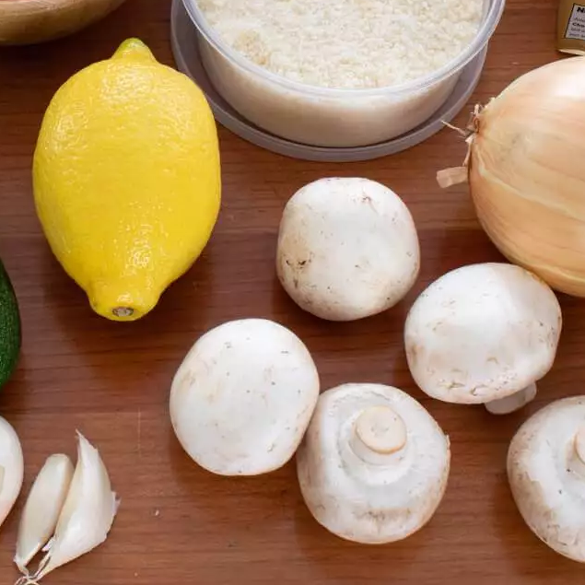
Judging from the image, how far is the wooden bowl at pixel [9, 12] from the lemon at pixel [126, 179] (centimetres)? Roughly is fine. Approximately 8 cm
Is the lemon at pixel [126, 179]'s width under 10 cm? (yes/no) Yes
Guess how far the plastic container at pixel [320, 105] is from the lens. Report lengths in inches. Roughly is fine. Approximately 26 in
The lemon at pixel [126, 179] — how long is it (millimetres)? Approximately 88 mm
